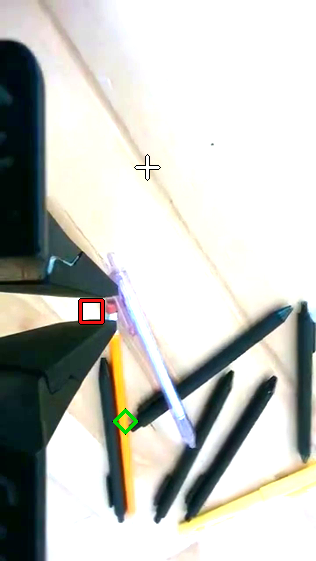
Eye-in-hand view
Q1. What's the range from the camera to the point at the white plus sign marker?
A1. That's 18.6 centimetres.

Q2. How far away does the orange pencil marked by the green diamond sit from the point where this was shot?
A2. Roughly 22.6 centimetres from the viewpoint.

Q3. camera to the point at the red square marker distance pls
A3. Maybe 20.9 centimetres.

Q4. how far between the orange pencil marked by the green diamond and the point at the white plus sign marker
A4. Looks like 19.1 centimetres.

